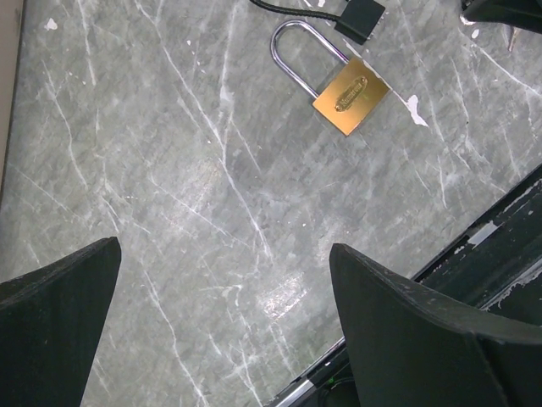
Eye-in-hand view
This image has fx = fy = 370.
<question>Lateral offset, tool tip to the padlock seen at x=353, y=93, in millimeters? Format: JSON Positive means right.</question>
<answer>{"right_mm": 108}</answer>
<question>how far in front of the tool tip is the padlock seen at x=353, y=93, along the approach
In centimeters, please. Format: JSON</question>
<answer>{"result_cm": 20.9}</answer>
